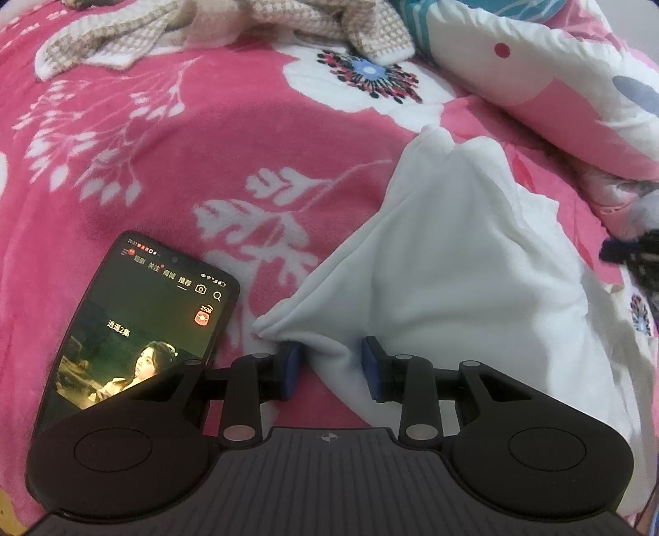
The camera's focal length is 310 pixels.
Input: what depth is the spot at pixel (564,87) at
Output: Roughly 246mm.
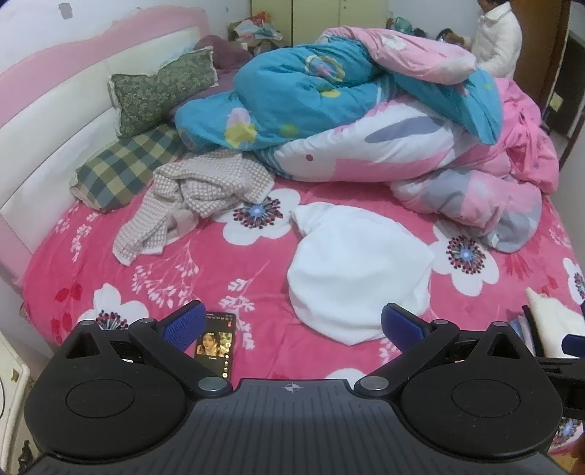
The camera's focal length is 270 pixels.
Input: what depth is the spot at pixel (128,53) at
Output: Roughly 694mm.
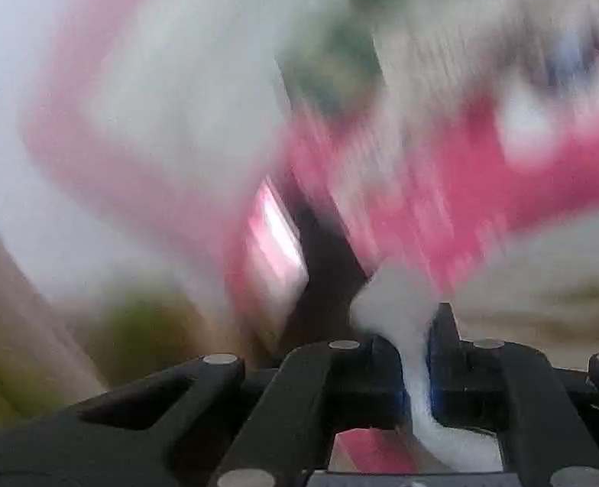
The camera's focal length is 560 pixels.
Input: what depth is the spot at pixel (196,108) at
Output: Roughly 1119mm.
